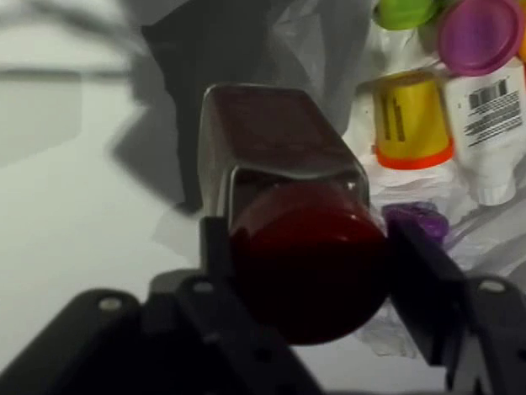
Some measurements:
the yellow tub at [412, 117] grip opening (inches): 1.8
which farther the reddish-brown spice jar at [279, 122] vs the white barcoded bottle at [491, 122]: white barcoded bottle
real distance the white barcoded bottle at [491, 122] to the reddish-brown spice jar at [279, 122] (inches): 10.5
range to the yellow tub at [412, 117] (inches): 15.7
